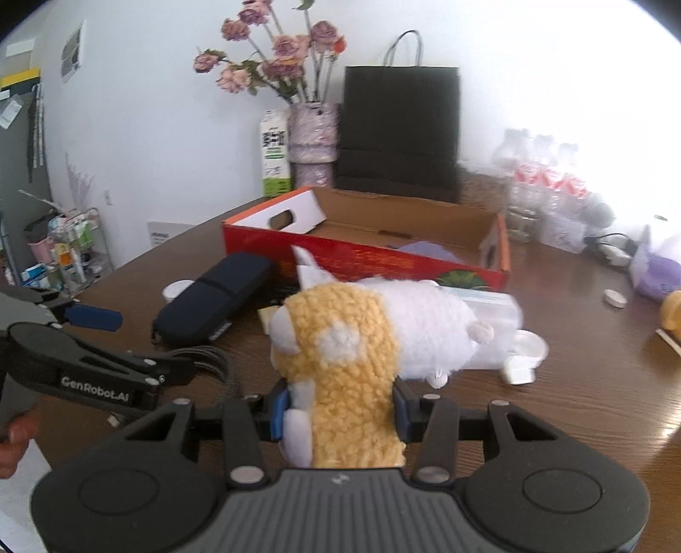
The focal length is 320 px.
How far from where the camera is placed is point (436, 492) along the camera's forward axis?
50 millimetres

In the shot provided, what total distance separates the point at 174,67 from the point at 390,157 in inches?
35.74

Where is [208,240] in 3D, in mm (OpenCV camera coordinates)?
(-238, -119, 523)

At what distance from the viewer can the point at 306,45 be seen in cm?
47.3

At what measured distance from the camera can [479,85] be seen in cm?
53.1

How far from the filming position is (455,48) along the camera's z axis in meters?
0.499

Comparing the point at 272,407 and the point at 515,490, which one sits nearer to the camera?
the point at 515,490

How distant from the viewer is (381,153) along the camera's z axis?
24.20 inches

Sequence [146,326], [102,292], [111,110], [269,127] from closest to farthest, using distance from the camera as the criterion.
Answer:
1. [146,326]
2. [102,292]
3. [269,127]
4. [111,110]

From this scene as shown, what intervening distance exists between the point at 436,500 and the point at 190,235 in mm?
620

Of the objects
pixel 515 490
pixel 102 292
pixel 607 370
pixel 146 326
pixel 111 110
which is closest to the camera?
pixel 515 490

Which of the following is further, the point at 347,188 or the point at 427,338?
the point at 347,188

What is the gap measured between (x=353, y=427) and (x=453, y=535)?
7.3cm

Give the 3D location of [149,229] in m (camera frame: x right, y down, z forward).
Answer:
(-0.883, -0.359, 1.233)

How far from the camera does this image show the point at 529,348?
0.258m

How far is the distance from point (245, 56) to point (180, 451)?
1024 millimetres

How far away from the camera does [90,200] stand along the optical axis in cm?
136.5

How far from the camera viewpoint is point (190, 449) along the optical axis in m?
0.071

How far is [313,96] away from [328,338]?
67.2cm

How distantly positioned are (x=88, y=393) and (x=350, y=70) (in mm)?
719

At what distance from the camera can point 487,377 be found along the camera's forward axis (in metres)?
0.250

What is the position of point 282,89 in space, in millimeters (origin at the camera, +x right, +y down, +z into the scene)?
(-137, -505, 595)

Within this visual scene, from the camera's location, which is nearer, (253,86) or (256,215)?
(256,215)
